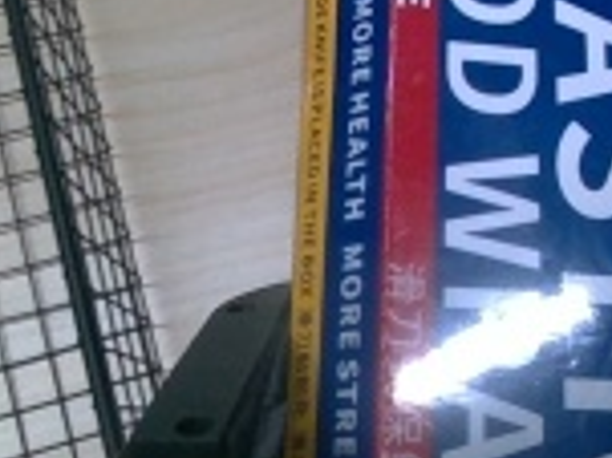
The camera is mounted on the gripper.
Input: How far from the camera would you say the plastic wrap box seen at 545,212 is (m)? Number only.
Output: 0.085
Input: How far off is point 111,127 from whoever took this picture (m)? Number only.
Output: 0.271
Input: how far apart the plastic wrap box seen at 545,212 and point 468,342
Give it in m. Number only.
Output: 0.016
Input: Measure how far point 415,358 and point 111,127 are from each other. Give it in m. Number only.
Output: 0.206
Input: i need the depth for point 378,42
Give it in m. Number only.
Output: 0.092
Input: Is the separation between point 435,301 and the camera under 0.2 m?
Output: yes
